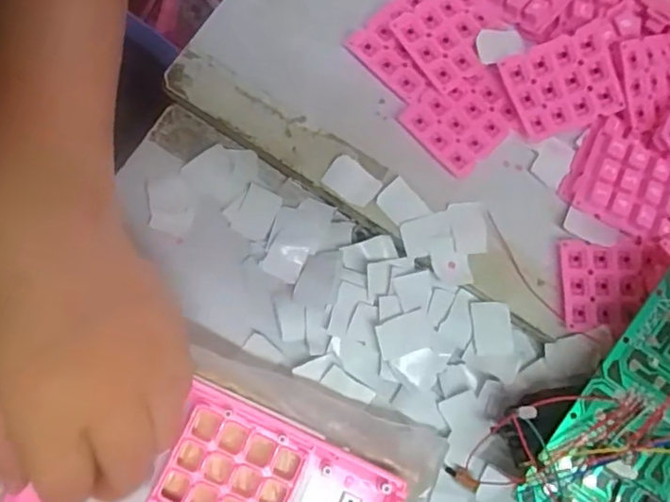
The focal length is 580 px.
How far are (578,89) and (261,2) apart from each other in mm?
188

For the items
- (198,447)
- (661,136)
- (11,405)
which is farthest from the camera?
(661,136)

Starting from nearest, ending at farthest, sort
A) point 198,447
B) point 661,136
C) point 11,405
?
point 11,405
point 198,447
point 661,136

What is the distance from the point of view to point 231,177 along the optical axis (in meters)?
0.33

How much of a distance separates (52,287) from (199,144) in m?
0.14

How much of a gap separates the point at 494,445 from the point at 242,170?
0.21m

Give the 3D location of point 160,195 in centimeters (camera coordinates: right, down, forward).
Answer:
(-9.7, -3.1, 32.2)

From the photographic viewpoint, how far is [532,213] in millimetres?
327

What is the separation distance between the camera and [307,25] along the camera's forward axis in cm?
33.4

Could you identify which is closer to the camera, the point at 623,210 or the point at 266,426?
the point at 266,426

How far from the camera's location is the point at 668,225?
1.059ft

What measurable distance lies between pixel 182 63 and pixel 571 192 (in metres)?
0.23

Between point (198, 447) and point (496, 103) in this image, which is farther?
point (496, 103)

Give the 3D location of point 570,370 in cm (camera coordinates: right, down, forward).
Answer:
(12.6, 6.4, 31.1)

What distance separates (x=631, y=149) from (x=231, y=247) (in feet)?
0.76

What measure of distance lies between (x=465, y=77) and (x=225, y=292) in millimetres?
180

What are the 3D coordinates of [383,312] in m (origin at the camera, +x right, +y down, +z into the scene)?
(0.026, 0.033, 0.314)

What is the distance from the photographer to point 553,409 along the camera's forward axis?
0.29m

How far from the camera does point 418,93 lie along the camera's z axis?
33.0 cm

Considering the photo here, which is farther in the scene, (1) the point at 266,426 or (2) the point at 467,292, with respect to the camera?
(2) the point at 467,292

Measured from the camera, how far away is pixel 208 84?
0.33m

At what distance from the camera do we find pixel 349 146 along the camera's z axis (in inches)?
12.82

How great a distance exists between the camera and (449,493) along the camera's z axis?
1.012ft
